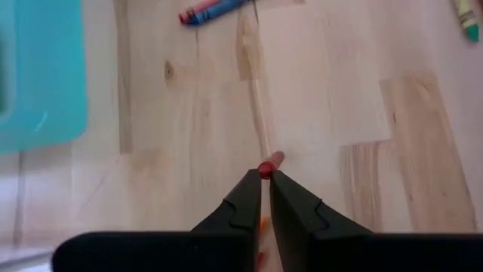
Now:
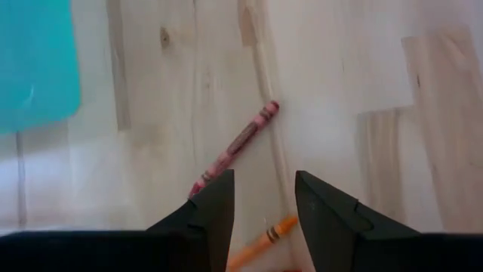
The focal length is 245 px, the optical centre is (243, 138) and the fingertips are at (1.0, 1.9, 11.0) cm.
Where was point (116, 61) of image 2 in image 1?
[122, 90]
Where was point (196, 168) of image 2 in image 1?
[193, 191]
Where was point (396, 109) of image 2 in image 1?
[375, 142]
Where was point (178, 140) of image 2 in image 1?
[177, 164]
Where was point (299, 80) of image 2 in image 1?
[290, 112]
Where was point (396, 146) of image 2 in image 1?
[376, 176]
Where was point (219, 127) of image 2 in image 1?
[215, 153]
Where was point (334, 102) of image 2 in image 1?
[321, 134]
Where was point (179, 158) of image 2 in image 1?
[178, 181]
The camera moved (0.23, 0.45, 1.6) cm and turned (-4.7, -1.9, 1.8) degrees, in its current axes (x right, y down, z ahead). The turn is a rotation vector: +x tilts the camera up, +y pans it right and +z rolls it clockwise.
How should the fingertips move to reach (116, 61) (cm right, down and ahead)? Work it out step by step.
Same point in image 1: (122, 90)
Lens distortion: small
Corrected for the turn = (122, 90) rotated by (4.7, 1.9, -1.8) degrees = (128, 73)
Shift in x = 128 - 116 = 12 px
Pixels from centre = 128 - 243 = -115 px
Depth = (focal length * move right - pixels from centre * move ahead) / shift = (245 * 0.23 - (-115) * 1.6) / 12 = (56.35 - (-184)) / 12 = 240.35 / 12 = 20.0 cm
Right of the camera = (x - centre x) * depth / focal length = (116 - 243) * 20.0 / 245 = -10.4 cm
Down from the camera = (y - centre y) * depth / focal length = (61 - 138) * 20.0 / 245 = -6.3 cm
Offset = (right, down, depth) - fingertips = (-10.4, -6.3, 20.0) - (1.0, 1.9, 11.0) = (-11.4, -8.2, 9.0) cm
Would the fingertips close on that exact spot? no
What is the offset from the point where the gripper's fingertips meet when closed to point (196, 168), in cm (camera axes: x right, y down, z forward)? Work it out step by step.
Same point in image 1: (193, 191)
Lens distortion: small
Corrected for the turn = (193, 191) rotated by (4.7, 1.9, -1.8) degrees = (203, 171)
Shift in x = 203 - 196 = 7 px, too small to triangulate
Depth by eye: about 18.1 cm
Right of the camera = (x - centre x) * depth / focal length = (196 - 243) * 18.1 / 245 = -3.5 cm
Down from the camera = (y - centre y) * depth / focal length = (168 - 138) * 18.1 / 245 = 2.2 cm
Offset = (right, down, depth) - fingertips = (-3.5, 2.2, 18.1) - (1.0, 1.9, 11.0) = (-4.5, 0.3, 7.1) cm
Would the fingertips close on that exact spot? no
